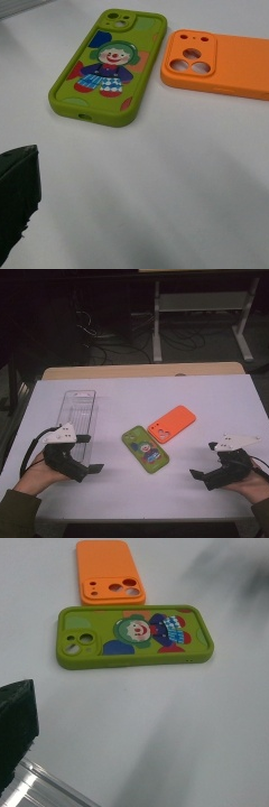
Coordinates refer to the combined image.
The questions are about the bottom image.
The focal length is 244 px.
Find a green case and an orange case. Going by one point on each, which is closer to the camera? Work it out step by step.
Green case: at (135, 638), depth ≈ 22.5 cm
Orange case: at (108, 572), depth ≈ 29.7 cm
Comparison: 22.5 < 29.7
Closer: green case
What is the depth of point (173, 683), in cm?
21.3
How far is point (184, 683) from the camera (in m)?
0.214
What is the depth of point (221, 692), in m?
0.212
